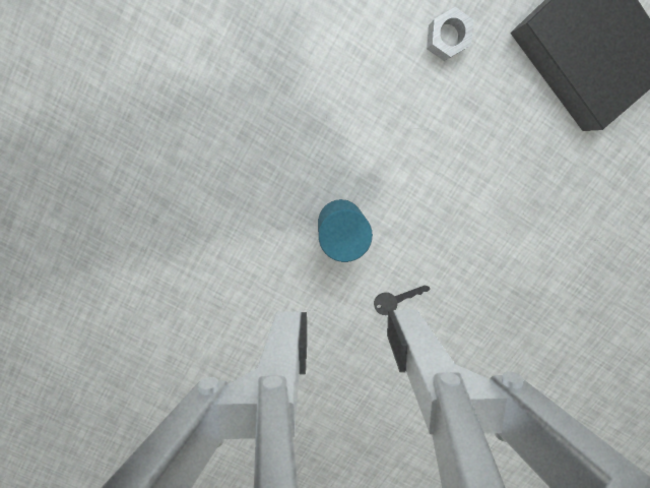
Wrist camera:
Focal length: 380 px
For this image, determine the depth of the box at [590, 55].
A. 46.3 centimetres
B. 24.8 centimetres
B
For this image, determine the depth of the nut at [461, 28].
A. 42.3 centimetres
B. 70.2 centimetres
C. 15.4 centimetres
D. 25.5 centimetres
D
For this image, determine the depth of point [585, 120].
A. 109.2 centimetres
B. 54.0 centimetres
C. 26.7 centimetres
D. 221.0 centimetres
C
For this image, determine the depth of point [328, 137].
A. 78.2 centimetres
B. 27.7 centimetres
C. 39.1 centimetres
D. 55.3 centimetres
B
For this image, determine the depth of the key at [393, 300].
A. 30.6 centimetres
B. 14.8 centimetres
A
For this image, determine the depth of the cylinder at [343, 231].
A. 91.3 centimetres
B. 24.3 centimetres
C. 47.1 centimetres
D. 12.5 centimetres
B
